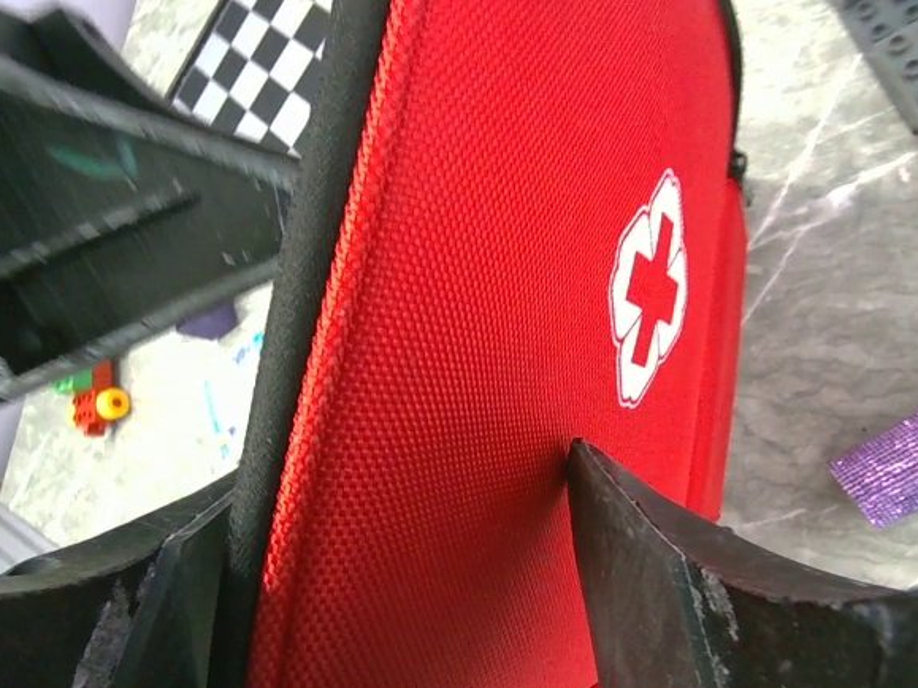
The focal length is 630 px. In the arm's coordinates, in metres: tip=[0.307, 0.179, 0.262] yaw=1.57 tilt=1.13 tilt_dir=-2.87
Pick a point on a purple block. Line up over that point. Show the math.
Purple block: at (898, 474)
Spot straight below the gripper: (665, 476)
Gap right in the picture ≈ 0.110 m
Gap up in the picture ≈ -0.001 m
Picture right, in the arm's axes = (cos(yaw), sin(yaw)) = (cos(1.57), sin(1.57)) = (0.001, 1.000)
Picture up, in the arm's axes = (-sin(yaw), cos(yaw)) = (-1.000, 0.001)
Move = gap right · picture right + gap up · picture up = 0.110 · (0.001, 1.000) + (-0.001) · (-1.000, 0.001) = (0.001, 0.110) m
Goal = tip + move = (0.307, 0.179) + (0.001, 0.110) = (0.308, 0.289) m
Distance to move = √(0.001² + 0.110²) = 0.110 m
Already lined up (within 0.02 m)? 0.110 ≥ 0.02, so no
